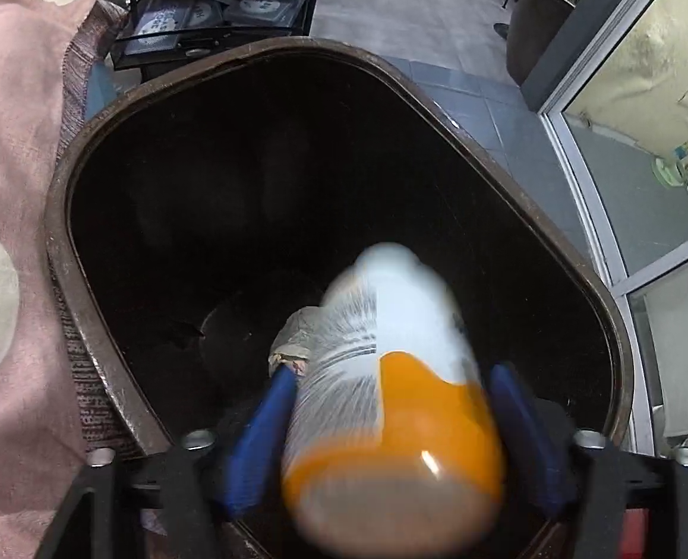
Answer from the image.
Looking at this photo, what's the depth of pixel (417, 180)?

approximately 22 cm

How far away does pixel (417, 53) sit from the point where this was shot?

approximately 150 cm

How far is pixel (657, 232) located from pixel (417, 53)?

approximately 136 cm

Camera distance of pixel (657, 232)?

approximately 103 cm

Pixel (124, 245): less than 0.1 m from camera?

no

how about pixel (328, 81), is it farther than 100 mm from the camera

yes

